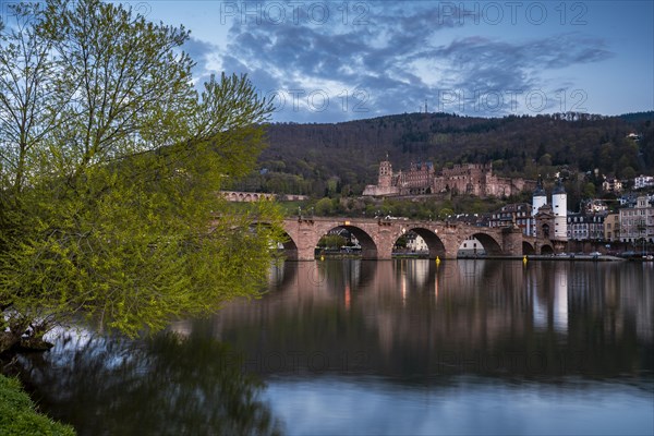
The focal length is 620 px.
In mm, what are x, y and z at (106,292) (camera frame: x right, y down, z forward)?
(-3644, 1233, 10203)

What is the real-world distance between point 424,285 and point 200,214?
102ft

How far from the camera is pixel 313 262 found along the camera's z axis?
74875 mm

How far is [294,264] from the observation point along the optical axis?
71.4 m

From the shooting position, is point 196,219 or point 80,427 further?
point 196,219

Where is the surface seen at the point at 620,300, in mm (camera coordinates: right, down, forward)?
(15224, 4265, 32031)

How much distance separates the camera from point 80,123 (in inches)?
469

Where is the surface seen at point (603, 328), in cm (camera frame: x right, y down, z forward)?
(980, 392, 2192)

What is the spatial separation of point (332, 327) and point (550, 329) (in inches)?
298

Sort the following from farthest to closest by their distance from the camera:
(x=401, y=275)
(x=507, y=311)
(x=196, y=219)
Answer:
1. (x=401, y=275)
2. (x=507, y=311)
3. (x=196, y=219)

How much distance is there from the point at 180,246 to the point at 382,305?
18.3 metres

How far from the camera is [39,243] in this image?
1028 centimetres

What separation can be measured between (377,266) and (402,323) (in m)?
46.4

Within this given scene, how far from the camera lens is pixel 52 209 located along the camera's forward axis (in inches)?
395

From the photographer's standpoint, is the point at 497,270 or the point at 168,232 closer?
the point at 168,232

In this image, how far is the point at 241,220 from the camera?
12430 millimetres

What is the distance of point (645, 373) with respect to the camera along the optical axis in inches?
579

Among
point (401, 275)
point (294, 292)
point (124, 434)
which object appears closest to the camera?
point (124, 434)

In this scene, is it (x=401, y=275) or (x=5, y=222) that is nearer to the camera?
(x=5, y=222)

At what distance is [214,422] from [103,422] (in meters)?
1.90

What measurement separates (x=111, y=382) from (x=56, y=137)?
5.22 meters

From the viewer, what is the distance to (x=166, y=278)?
34.4 feet

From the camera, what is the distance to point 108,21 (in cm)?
1207
